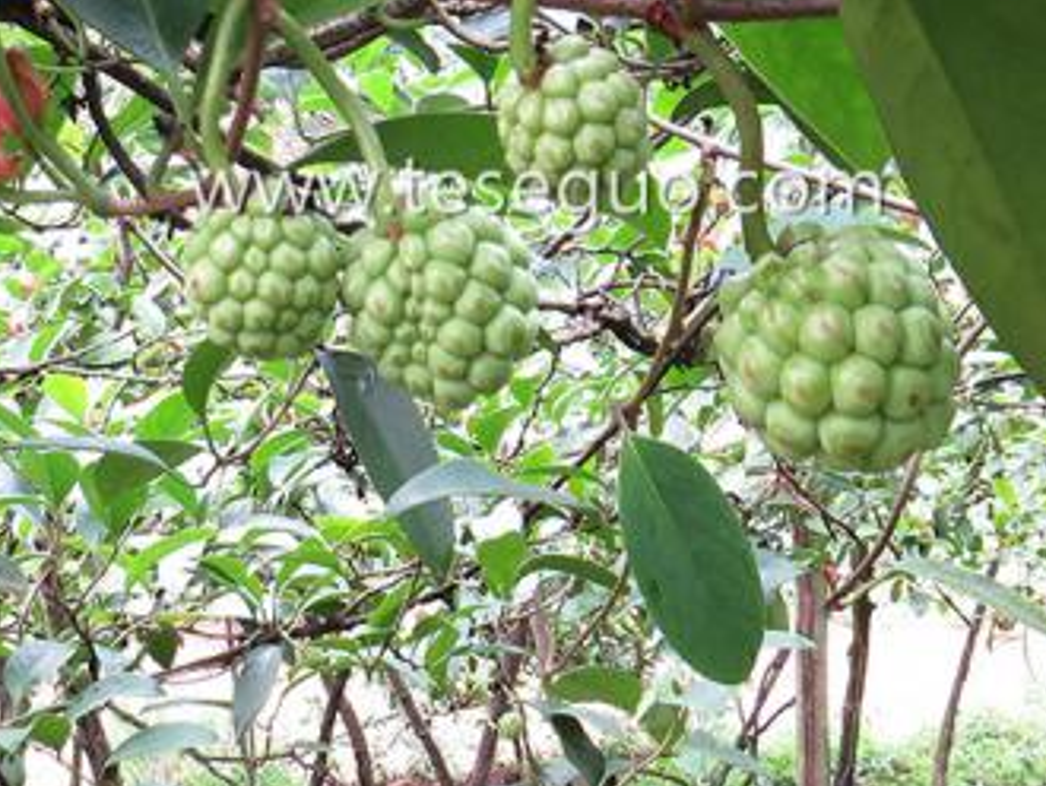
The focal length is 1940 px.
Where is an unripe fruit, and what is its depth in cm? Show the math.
Pixel: (838, 350)
Edges: (778, 255), (904, 457)
Size in pixels = √((904 - 778)² + (457 - 255)²) = 238 px
True size ≈ 4.7 cm
Distance = focal length × true size / size in pixels = 1940 × 4.7 / 238 = 38.3 cm
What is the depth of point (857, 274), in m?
0.38
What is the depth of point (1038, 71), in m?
0.33
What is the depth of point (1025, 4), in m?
0.33
